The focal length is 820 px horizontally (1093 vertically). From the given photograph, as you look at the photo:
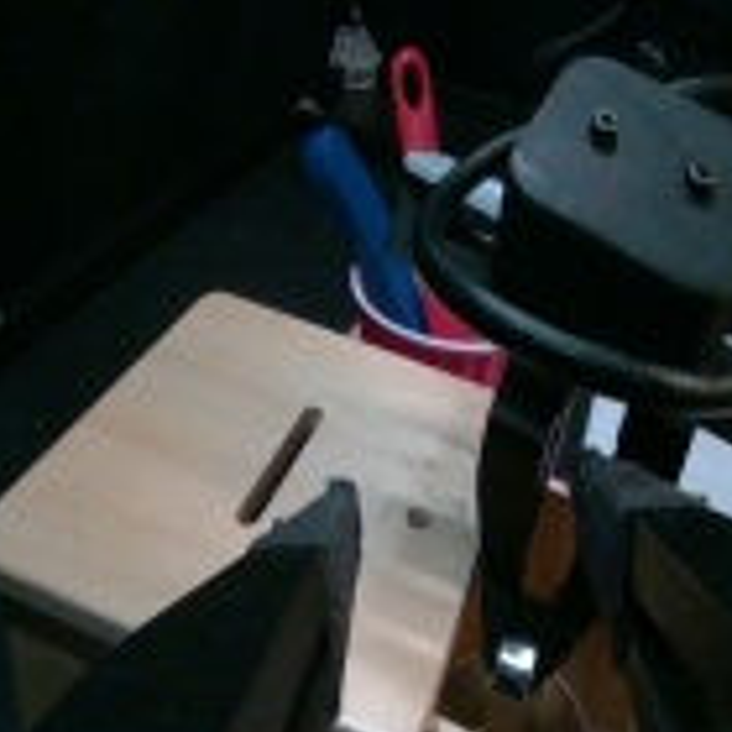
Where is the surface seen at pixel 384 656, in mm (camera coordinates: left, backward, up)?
(-6, -239, -64)

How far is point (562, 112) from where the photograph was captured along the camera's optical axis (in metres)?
0.179

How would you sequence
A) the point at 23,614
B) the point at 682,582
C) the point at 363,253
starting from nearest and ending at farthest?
the point at 682,582 < the point at 23,614 < the point at 363,253

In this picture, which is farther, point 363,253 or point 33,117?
point 33,117

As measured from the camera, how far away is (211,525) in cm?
27.1

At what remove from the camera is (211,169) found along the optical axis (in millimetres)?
687

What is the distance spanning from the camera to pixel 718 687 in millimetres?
87

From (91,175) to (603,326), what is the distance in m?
0.476

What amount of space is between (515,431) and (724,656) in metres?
0.134

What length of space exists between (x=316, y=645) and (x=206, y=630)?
22 millimetres

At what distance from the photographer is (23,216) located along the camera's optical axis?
0.528 meters

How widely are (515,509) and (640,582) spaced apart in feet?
0.386

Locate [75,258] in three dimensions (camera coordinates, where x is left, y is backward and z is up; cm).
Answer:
(19.3, -56.9, 5.4)

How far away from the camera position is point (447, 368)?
36.1 cm

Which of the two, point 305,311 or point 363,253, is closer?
point 363,253

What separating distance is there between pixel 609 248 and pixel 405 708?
11.8 centimetres

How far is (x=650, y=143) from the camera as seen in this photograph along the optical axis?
17.5 cm

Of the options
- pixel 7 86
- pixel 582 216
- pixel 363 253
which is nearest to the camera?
pixel 582 216

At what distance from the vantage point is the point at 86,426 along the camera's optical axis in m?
0.298

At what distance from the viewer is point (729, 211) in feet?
0.547

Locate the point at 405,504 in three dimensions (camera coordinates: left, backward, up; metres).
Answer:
(-0.014, -0.282, -0.036)

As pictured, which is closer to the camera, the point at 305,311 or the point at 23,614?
the point at 23,614

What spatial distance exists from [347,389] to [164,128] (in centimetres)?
37.1
